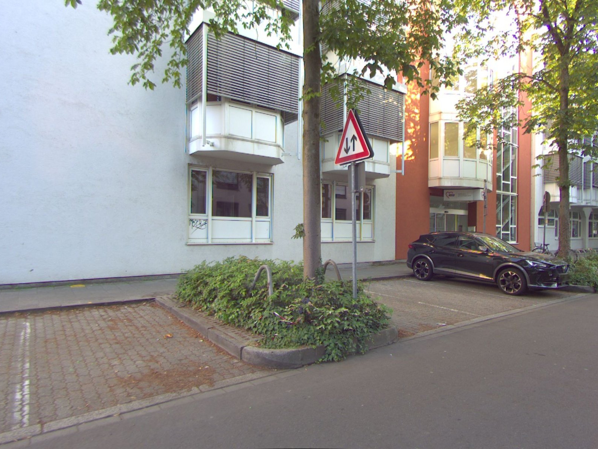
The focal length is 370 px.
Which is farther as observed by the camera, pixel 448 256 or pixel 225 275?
pixel 448 256

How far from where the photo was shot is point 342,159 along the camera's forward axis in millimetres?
5482

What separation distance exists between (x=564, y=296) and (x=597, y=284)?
86.3 inches

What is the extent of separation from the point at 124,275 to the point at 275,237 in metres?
4.49

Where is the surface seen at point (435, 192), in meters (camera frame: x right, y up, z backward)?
(6.69, 1.51, -18.02)

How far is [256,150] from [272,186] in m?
1.92

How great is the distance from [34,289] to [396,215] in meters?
12.7

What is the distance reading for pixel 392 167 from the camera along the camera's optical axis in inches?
530

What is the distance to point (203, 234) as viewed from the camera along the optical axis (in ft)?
34.4

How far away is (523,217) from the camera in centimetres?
2295

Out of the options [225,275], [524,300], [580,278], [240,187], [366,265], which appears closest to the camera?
[225,275]

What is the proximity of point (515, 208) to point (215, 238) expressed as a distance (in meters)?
19.5

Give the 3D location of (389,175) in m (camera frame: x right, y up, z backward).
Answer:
(3.68, 1.93, -15.02)

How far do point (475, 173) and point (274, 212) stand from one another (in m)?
10.4

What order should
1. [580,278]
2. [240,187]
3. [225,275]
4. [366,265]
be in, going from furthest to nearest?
[240,187]
[366,265]
[580,278]
[225,275]

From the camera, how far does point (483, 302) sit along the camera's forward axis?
26.1 ft

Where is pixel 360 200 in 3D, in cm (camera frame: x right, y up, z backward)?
(238, 89, -1417)

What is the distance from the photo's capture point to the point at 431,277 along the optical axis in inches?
456

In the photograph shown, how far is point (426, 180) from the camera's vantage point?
16887mm

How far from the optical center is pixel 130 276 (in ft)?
30.4

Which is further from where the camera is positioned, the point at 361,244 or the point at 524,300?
the point at 361,244

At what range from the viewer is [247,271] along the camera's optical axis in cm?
610

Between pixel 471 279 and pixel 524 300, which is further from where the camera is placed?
pixel 471 279
